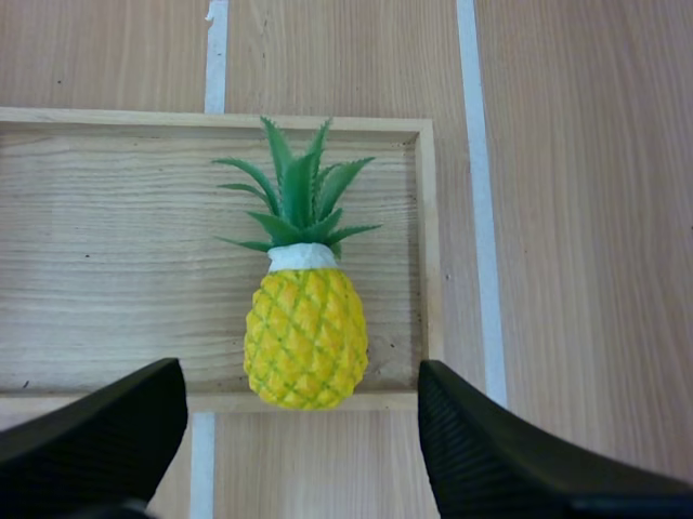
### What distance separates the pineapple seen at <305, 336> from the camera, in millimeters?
174 millimeters

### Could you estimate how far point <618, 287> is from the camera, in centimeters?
25.4 centimeters

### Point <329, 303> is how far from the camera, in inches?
7.1 inches

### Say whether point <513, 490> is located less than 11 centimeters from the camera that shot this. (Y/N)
Y

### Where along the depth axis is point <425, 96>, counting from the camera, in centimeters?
26.6 centimeters

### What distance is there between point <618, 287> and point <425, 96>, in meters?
0.168 meters

